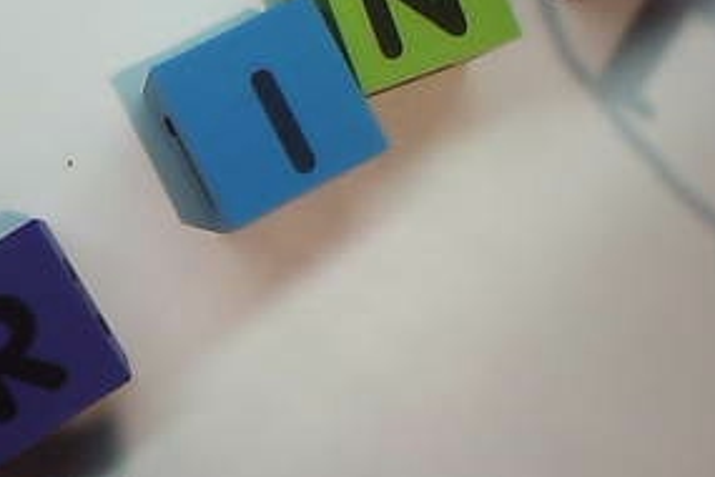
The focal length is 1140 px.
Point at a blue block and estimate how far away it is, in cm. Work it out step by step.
Pixel: (262, 104)
Edge pixels: (186, 152), (348, 66)
Apparent size = √((348 − 186)² + (152 − 66)²) = 183 px
Physical size ≈ 5.1 cm
Depth = focal length × physical size ÷ apparent size = 1140 × 5.1 ÷ 183 = 31.8 cm
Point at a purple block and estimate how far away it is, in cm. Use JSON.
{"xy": [6, 347], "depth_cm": 29.8}
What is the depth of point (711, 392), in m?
0.365
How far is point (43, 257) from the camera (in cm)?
30.2
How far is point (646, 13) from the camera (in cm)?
37.9
